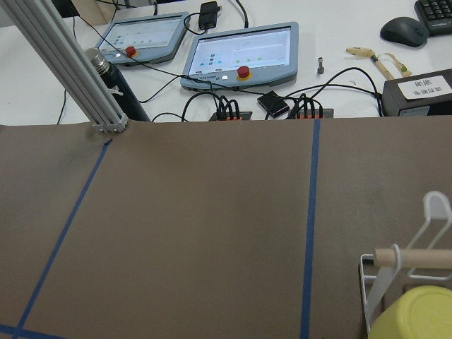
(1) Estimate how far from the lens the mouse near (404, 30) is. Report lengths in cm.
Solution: The camera is 75.6 centimetres from the mouse near (404, 30).
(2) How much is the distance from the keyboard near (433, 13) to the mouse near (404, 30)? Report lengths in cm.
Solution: 10.1 centimetres or so.
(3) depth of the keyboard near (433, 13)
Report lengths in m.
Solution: It's about 0.779 metres away.
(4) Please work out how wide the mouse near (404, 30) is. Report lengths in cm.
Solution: About 6.3 centimetres, judging by the image.
